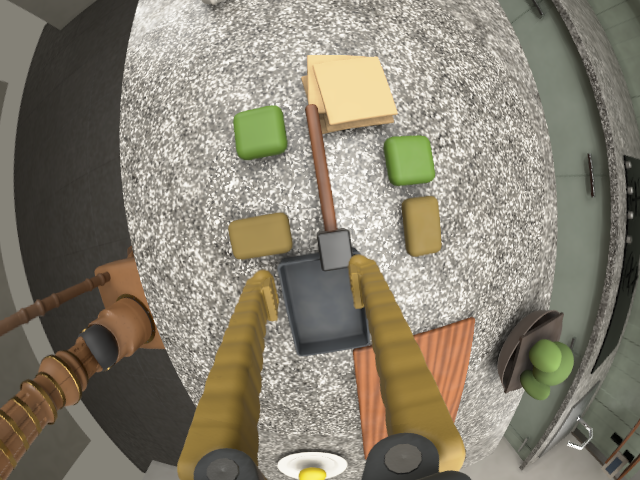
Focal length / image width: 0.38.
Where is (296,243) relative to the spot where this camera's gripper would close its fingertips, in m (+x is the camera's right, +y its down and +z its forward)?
(-0.038, -0.036, 0.234)

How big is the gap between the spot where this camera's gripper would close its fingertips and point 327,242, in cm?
14.4

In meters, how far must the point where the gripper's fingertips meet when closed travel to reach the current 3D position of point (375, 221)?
0.271

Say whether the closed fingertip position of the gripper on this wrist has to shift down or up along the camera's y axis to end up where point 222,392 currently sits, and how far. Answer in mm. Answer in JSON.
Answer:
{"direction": "down", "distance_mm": 17}

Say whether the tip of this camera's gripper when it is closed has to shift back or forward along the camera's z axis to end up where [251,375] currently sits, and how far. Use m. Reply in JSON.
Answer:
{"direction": "back", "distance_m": 0.130}

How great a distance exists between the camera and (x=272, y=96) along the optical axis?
0.415 meters

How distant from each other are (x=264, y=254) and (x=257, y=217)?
6.7 cm

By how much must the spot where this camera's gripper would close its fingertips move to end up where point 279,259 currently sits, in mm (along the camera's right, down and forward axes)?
(-72, -4, 238)

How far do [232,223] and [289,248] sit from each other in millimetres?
113

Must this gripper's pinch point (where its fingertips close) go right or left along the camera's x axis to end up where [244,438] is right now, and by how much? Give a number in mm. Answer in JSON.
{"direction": "left", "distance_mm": 19}

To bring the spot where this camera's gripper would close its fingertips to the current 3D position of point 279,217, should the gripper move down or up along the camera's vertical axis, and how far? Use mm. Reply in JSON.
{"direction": "up", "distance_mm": 82}

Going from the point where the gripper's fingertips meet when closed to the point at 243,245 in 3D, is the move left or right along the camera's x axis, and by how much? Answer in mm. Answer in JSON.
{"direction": "left", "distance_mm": 130}

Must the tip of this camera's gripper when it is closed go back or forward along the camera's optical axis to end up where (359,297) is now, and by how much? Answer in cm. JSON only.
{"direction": "back", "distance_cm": 3.4}

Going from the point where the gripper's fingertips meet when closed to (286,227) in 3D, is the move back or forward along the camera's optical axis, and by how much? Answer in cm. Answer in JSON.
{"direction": "forward", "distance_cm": 19.3}

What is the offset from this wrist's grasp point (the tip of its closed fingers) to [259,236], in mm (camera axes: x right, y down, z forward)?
(-100, -49, 189)

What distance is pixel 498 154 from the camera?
0.448 meters

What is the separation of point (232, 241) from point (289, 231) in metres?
0.106

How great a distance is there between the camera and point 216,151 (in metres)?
0.428

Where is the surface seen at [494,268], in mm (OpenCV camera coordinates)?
(434, 71, 493)

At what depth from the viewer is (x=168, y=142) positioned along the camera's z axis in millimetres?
418
